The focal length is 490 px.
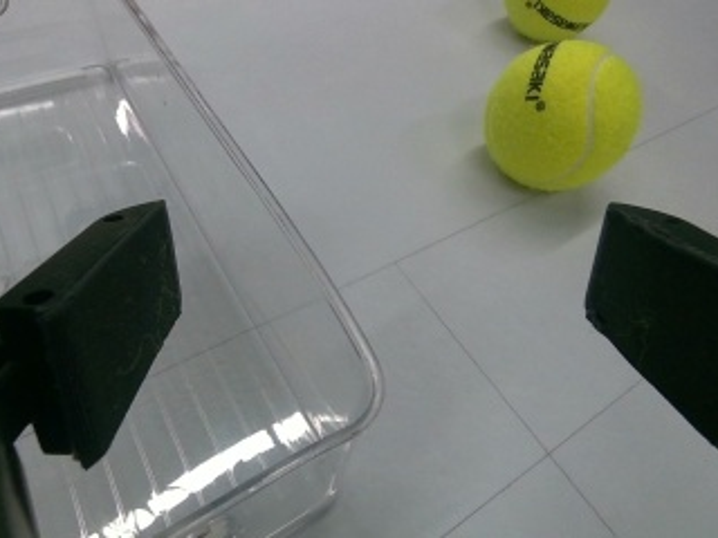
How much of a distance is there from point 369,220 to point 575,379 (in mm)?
102

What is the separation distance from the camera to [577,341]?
0.620ft

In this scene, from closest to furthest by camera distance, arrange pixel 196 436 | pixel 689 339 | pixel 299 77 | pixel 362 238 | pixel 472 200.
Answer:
pixel 689 339
pixel 196 436
pixel 362 238
pixel 472 200
pixel 299 77

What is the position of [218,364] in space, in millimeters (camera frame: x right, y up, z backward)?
(-48, -33, -166)

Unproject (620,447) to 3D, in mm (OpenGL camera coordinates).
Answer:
(90, -61, -167)

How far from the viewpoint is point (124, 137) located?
231 mm

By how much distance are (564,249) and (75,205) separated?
21.3cm

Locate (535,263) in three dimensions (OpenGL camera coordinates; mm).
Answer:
(76, 2, -210)

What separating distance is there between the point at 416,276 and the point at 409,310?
1.6 centimetres

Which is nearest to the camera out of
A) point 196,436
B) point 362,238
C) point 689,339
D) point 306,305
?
point 689,339

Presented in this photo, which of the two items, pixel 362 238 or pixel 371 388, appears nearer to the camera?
pixel 371 388

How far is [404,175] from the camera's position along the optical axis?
0.231 meters

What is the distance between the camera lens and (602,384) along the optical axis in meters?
0.180

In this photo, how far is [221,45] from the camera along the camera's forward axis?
282 millimetres

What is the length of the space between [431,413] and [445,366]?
0.019 meters

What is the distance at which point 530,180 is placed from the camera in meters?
0.222

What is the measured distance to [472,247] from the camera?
210 millimetres

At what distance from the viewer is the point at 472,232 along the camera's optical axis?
216 mm

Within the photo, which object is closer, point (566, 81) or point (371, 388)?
point (371, 388)

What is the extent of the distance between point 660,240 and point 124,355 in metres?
0.088

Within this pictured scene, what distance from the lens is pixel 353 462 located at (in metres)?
0.153

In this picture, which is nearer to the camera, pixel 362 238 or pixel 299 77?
pixel 362 238

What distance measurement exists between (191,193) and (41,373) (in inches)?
6.21
